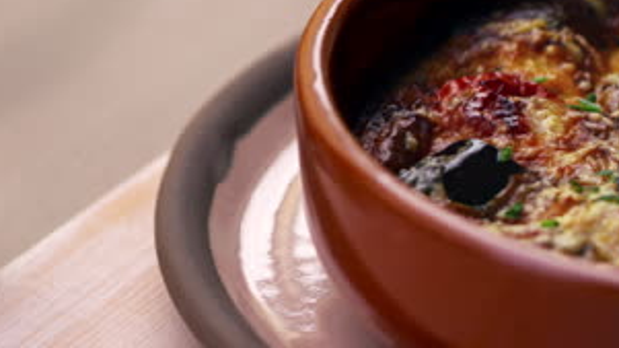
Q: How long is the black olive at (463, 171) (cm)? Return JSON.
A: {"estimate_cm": 2.3}
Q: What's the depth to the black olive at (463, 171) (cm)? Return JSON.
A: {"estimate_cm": 35.8}
